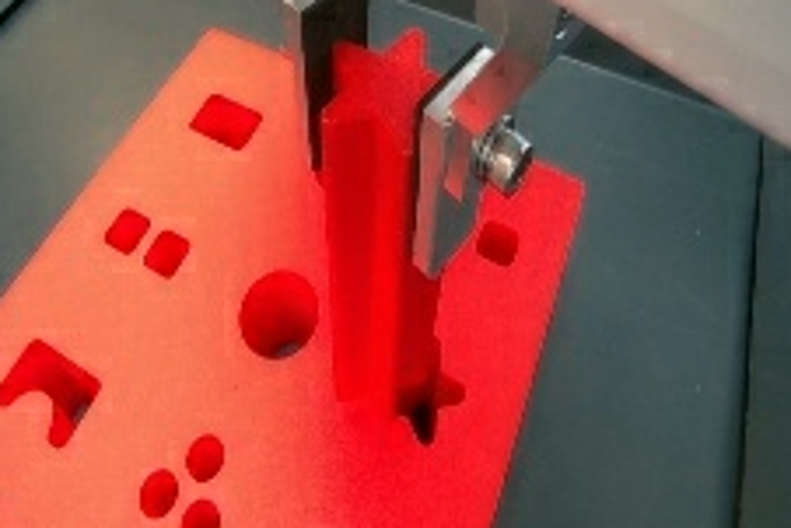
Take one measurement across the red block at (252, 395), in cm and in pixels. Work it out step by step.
True span ≈ 22.5 cm
Endpoints: (7, 291), (494, 497)
Span in the image = √((494 - 7)² + (497 - 291)²) = 529 px
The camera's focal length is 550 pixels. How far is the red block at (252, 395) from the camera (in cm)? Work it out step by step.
Depth = focal length × true span / span in the image = 550 × 22.5 / 529 = 23.4 cm
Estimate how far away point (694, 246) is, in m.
0.310
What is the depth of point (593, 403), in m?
0.272
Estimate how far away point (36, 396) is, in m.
0.228
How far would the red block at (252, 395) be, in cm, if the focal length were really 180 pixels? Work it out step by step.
Depth = focal length × true span / span in the image = 180 × 22.5 / 529 = 7.7 cm
